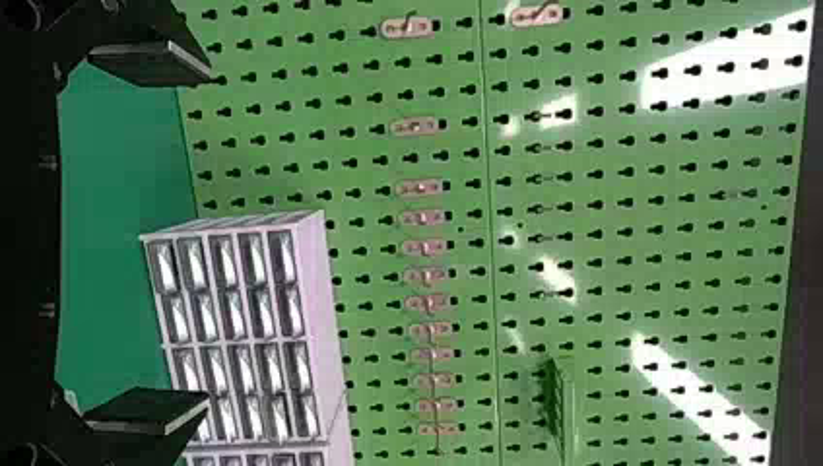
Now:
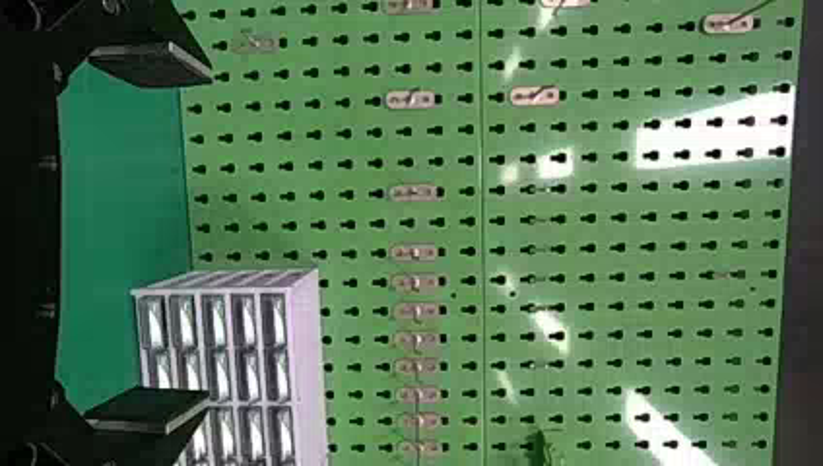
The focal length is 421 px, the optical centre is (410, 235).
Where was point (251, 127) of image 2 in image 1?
[244, 67]
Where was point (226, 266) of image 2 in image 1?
[231, 213]
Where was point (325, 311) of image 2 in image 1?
[333, 252]
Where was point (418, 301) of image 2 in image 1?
[425, 237]
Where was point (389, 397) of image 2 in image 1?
[401, 333]
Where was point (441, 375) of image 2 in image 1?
[452, 309]
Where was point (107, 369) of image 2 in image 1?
[124, 312]
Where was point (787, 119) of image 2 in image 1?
[805, 26]
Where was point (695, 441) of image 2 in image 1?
[703, 361]
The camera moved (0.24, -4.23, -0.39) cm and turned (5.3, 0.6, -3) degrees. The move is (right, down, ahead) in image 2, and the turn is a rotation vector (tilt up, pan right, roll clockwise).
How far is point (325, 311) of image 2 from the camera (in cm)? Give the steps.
Match in image 1: (333, 252)
Lens distortion: small
With the camera's turn undone = (333, 252) rotated by (-5.3, -0.6, 3) degrees = (326, 287)
Parallax in y = 287 - 311 = -24 px
Pixels from centre = 287 - 235 = 52 px
Depth = (focal length * move down - pixels from centre * move ahead) / parallax = (421 * (-4.23) - 52 * (-0.39)) / (-24) = (-1780.83 - (-20.28)) / (-24) = -1760.55 / (-24) = 73.4 cm
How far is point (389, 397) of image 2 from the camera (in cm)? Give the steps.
Match in image 1: (401, 333)
Lens distortion: small
With the camera's turn undone = (401, 333) rotated by (-5.3, -0.6, 3) degrees = (390, 374)
Parallax in y = 374 - 397 = -23 px
Pixels from centre = 374 - 235 = 139 px
Depth = (focal length * move down - pixels from centre * move ahead) / parallax = (421 * (-4.23) - 139 * (-0.39)) / (-23) = (-1780.83 - (-54.21)) / (-23) = -1726.62 / (-23) = 75.1 cm
